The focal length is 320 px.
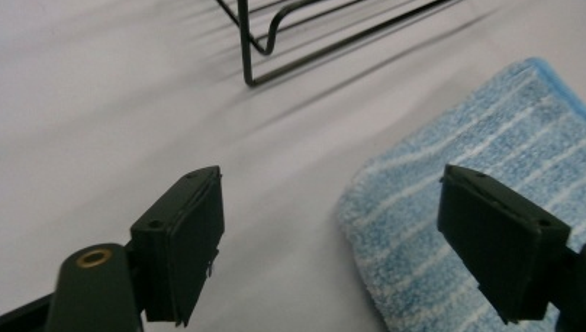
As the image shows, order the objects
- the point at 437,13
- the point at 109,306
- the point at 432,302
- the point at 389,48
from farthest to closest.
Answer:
the point at 437,13 → the point at 389,48 → the point at 432,302 → the point at 109,306

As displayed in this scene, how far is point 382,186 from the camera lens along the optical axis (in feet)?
0.47

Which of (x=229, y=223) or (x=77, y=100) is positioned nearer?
(x=229, y=223)

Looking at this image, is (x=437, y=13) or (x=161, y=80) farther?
(x=437, y=13)

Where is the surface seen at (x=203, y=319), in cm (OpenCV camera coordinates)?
(-3.6, 6.1, 12.6)

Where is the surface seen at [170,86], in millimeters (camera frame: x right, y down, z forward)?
(-68, -44, 175)

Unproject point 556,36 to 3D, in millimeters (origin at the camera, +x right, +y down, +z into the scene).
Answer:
(199, -98, 233)

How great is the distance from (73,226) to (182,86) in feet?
0.29

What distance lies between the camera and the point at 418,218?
0.14m

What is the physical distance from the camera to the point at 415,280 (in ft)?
0.42

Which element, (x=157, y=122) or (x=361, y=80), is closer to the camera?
(x=157, y=122)

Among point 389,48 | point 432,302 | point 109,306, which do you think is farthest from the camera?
point 389,48

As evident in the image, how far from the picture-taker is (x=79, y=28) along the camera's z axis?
187mm

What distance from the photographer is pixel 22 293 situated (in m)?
0.12

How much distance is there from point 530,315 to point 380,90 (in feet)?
0.47

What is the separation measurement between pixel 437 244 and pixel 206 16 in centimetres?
18.8

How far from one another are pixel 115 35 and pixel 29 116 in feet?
0.21

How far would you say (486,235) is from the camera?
79 millimetres

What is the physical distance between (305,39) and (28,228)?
175mm

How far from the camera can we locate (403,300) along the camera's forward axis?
126 millimetres

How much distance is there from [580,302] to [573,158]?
11.9 cm

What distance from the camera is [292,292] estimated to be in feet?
0.44

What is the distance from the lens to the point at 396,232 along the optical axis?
0.14 metres
